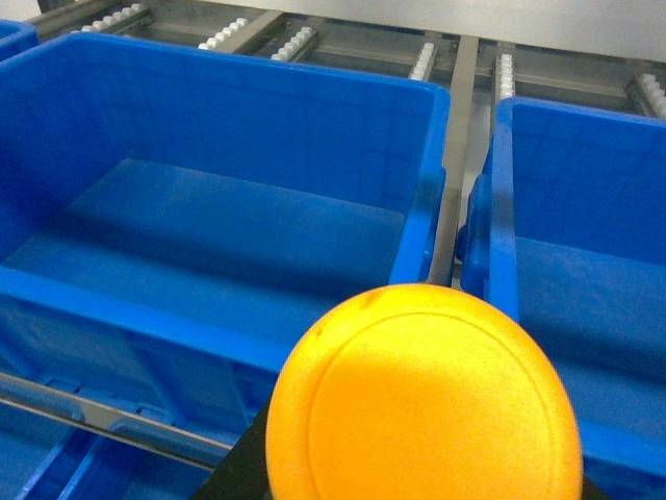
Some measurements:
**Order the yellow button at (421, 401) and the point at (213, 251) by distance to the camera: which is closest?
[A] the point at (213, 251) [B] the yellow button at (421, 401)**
B

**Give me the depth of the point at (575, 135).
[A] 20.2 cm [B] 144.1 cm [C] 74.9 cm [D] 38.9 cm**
D

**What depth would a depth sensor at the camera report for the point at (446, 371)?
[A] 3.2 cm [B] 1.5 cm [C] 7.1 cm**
C

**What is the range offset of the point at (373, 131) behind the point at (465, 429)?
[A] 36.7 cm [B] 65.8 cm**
A

